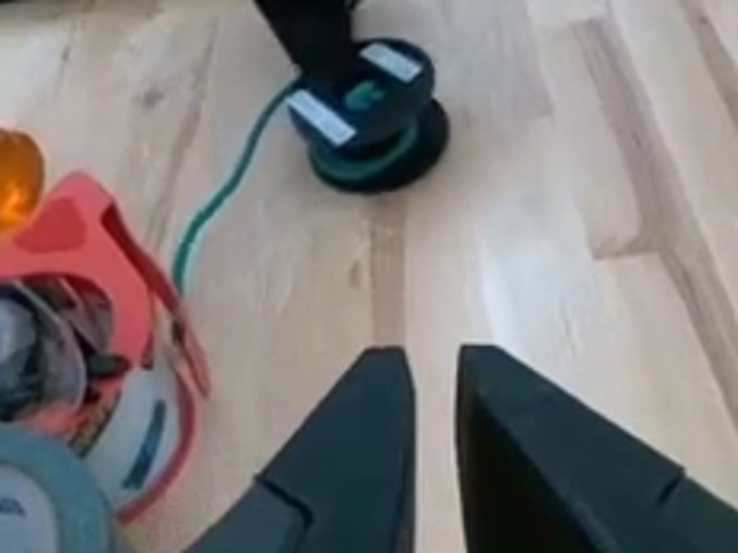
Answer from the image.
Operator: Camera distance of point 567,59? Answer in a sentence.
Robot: From the viewpoint of this photo, point 567,59 is 524 mm away.
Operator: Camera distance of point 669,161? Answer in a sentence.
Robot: From the viewpoint of this photo, point 669,161 is 450 mm away.
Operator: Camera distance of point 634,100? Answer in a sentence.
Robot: From the viewpoint of this photo, point 634,100 is 486 mm away.
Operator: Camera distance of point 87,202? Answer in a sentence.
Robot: From the viewpoint of this photo, point 87,202 is 394 mm away.
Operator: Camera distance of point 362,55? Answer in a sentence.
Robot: From the viewpoint of this photo, point 362,55 is 483 mm away.
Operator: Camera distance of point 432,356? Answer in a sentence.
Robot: From the viewpoint of this photo, point 432,356 is 389 mm away.
